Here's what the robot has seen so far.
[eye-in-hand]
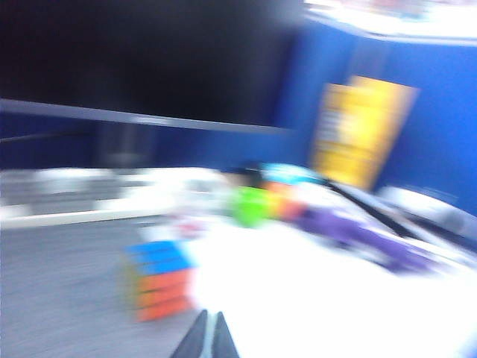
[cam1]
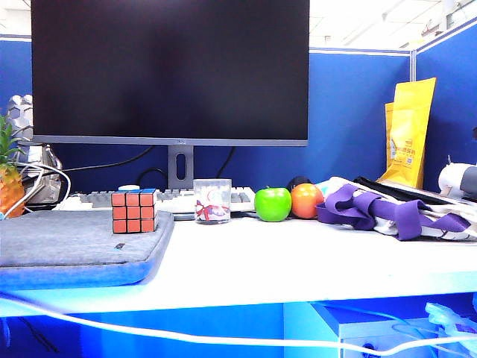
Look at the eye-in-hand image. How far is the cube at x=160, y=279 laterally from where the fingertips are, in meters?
left 0.08 m
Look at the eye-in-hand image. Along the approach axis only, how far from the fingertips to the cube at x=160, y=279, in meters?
0.18 m
